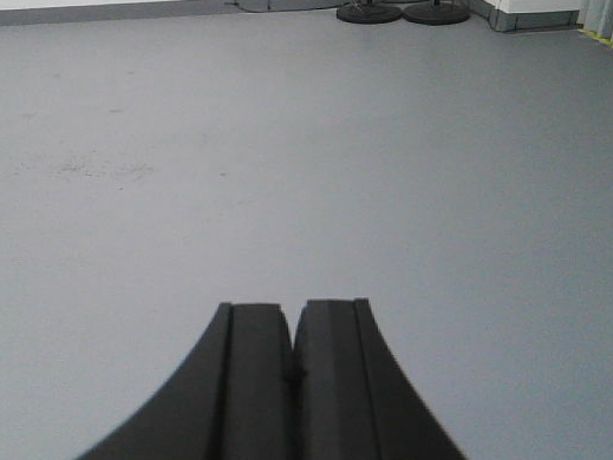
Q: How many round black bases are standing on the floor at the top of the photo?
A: Two
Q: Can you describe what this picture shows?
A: A dark two-fingered gripper points out over a mostly empty, smooth grey floor with a few dark scuffs, and round black bases stand near the far edge.
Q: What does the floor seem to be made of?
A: Smooth concrete or a similar hard material
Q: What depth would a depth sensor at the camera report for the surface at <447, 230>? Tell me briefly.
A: Around 5.3 feet.
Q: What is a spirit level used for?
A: It is used to check whether a surface is level or upright.
